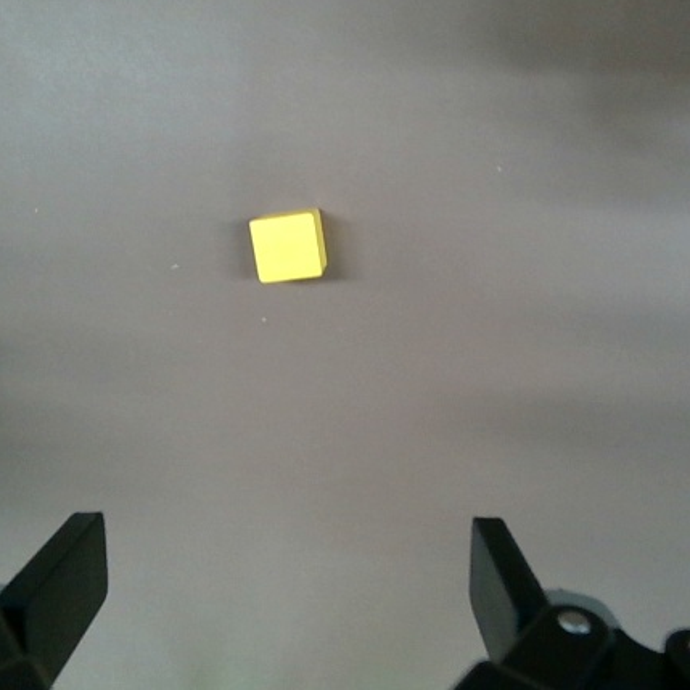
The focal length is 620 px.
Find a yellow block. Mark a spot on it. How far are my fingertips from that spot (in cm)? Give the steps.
Where the fingertips would meet: at (294, 533), depth ≈ 16.4 cm
Yellow block: at (290, 251), depth ≈ 48.2 cm
Ahead = object depth - fingertip depth = 48.2 - 16.4 = 31.8 cm
Right of the fingertips ≈ -2.4 cm
Down from the fingertips ≈ -10.2 cm
Distance = sqrt(ahead^2 + right^2 + down^2) = sqrt(31.8^2 + (-2.4)^2 + (-10.2)^2) = 33.5 cm
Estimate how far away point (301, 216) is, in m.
0.476
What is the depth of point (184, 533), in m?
0.601
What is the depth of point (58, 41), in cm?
50.5
